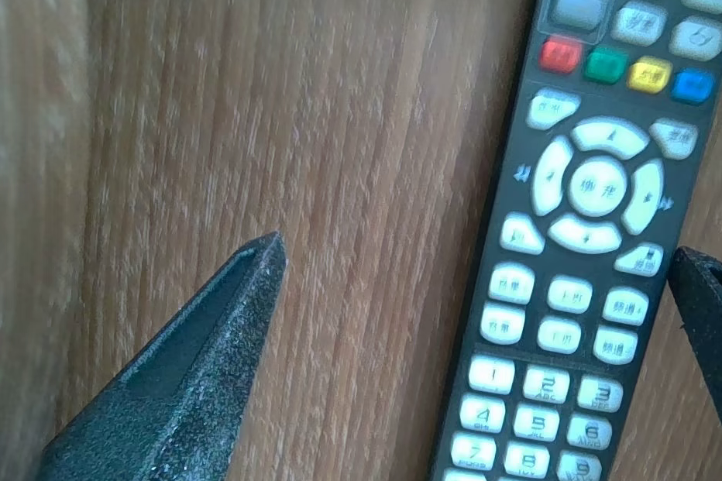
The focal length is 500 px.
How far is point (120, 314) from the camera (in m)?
0.14
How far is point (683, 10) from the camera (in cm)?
11.7
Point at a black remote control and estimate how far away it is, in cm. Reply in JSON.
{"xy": [629, 42], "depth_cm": 11.9}
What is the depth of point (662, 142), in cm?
12.3
